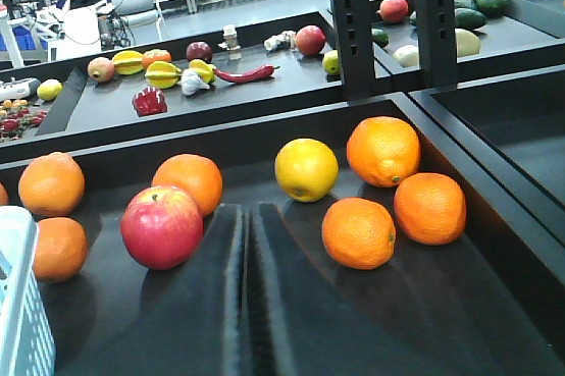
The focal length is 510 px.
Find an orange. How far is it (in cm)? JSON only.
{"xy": [358, 232], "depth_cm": 51.2}
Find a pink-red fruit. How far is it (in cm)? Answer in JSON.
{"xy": [160, 226], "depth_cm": 57.5}
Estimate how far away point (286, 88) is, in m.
1.149
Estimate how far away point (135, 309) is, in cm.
55.6
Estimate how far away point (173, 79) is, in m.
1.312
